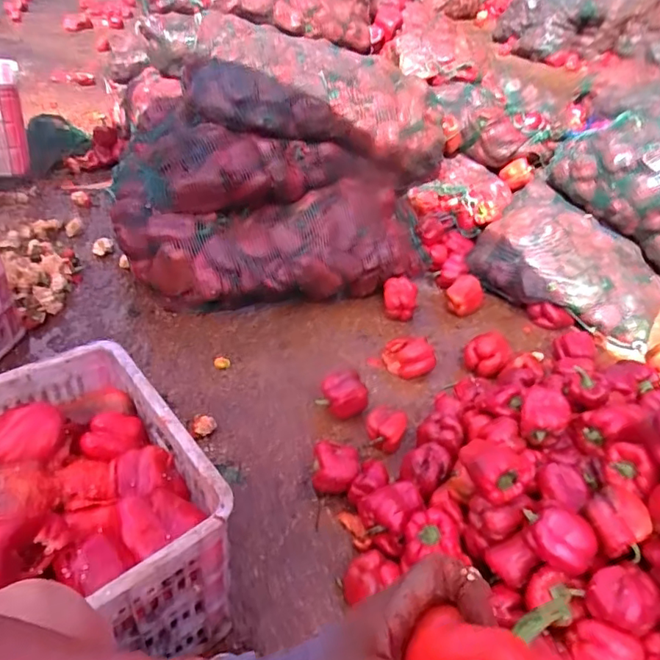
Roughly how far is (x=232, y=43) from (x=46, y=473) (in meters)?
1.218

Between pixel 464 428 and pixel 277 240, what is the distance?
632mm

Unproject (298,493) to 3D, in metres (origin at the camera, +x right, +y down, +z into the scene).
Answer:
(-0.054, 0.283, 0.937)

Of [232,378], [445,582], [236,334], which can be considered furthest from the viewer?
[236,334]

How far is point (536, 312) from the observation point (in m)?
1.458

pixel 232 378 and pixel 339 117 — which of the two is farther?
pixel 339 117

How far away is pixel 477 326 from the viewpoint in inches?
56.94

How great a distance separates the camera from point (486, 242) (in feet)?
4.945

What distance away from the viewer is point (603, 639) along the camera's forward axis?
2.214 ft

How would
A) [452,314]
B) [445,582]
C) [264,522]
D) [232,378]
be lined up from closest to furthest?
[445,582] < [264,522] < [232,378] < [452,314]

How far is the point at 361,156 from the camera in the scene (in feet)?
4.808

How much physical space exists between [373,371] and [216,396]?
1.159 ft

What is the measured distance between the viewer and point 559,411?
0.922m

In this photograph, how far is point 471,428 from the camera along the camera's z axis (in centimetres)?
102.9

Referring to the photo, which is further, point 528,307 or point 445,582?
point 528,307

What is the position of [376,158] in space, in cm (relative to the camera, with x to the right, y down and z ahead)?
(13.0, -47.8, 148.0)

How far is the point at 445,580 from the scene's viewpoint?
0.286m

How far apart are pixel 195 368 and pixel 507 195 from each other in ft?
3.695

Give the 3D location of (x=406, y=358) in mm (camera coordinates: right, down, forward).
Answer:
(174, 64, 1222)

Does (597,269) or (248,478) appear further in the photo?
(597,269)

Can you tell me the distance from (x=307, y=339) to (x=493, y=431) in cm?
51.4

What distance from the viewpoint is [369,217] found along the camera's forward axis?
4.722 ft

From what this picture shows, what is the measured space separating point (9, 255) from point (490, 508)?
4.355 feet
